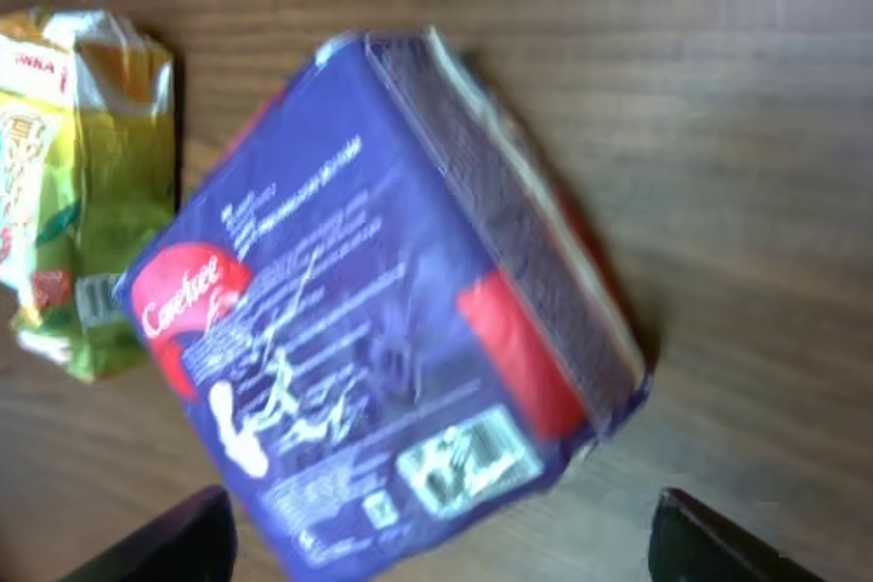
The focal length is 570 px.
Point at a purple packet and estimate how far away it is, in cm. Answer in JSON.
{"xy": [372, 311], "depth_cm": 13.2}
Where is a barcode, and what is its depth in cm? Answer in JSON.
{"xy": [98, 307], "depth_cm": 22.5}
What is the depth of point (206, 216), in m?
0.150
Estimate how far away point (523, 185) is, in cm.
14.3
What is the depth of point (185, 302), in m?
0.157
